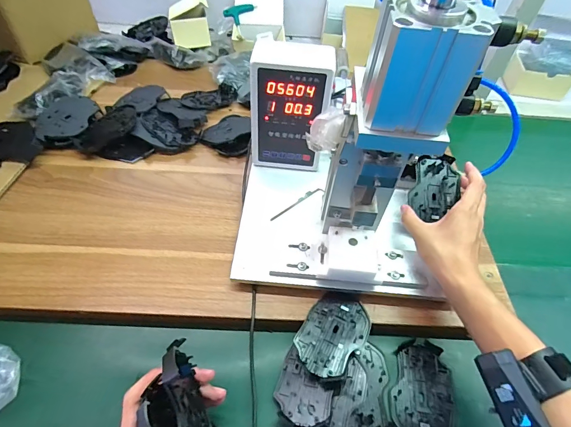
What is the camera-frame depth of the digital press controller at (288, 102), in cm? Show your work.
Edges: (297, 42), (274, 167)
Physical span parallel to the image plane ≈ 18.8 cm
Span in the image = √((297 − 274)² + (167 − 42)²) = 127 px
Focal length ≈ 350 px
Distance = focal length × physical span ÷ span in the image = 350 × 18.8 ÷ 127 = 51.8 cm
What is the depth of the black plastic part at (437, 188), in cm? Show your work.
Edges: (429, 155), (429, 222)
Physical span parallel to the image plane ≈ 9.5 cm
Span in the image = 222 − 155 = 67 px
Distance = focal length × physical span ÷ span in the image = 350 × 9.5 ÷ 67 = 49.6 cm
